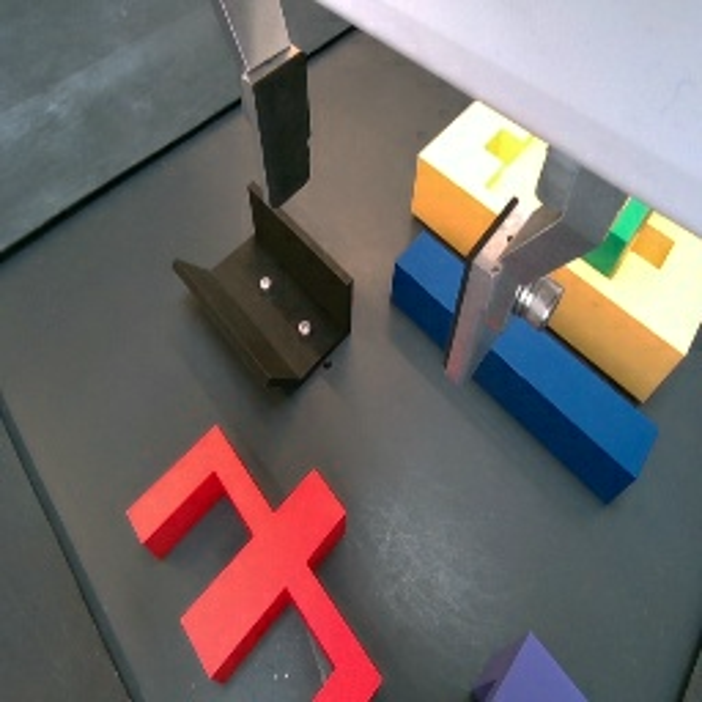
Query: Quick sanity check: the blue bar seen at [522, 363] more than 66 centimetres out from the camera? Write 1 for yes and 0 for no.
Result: 0
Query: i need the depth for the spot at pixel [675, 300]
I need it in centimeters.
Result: Roughly 30.6 centimetres.
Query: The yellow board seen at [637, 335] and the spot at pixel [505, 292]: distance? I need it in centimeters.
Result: Roughly 25.9 centimetres.
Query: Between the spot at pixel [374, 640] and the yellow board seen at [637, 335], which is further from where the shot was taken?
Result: The yellow board seen at [637, 335].
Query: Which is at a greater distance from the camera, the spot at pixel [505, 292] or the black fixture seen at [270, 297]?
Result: The black fixture seen at [270, 297].
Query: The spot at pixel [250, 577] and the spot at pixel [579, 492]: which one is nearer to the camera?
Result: The spot at pixel [250, 577].
